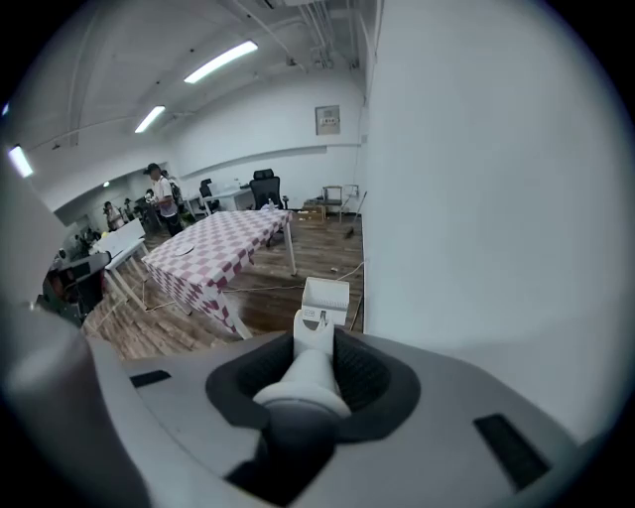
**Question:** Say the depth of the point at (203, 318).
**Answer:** ~4.1 ft.

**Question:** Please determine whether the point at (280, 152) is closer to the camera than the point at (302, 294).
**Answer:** No.

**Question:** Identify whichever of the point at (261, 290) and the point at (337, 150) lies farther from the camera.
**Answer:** The point at (337, 150).

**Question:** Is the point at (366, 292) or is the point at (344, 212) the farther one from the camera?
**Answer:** The point at (344, 212).

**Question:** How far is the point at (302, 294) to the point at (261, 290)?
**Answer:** ~1.5 ft.

